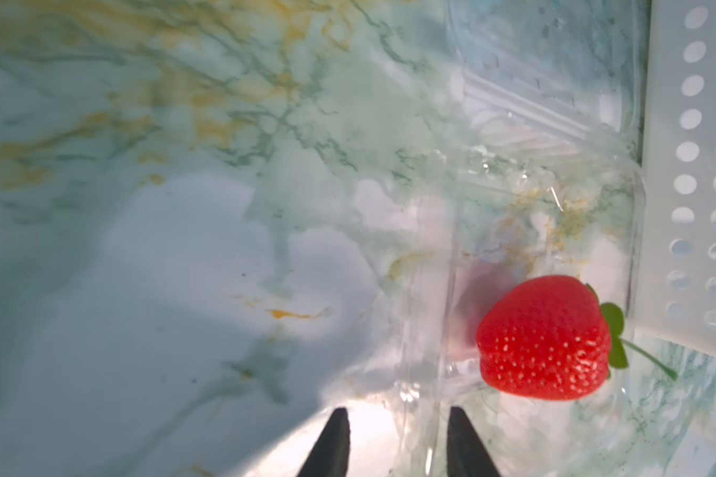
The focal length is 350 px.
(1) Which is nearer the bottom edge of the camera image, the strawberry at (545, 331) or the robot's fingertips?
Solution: The robot's fingertips.
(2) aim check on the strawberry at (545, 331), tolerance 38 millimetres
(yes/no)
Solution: No.
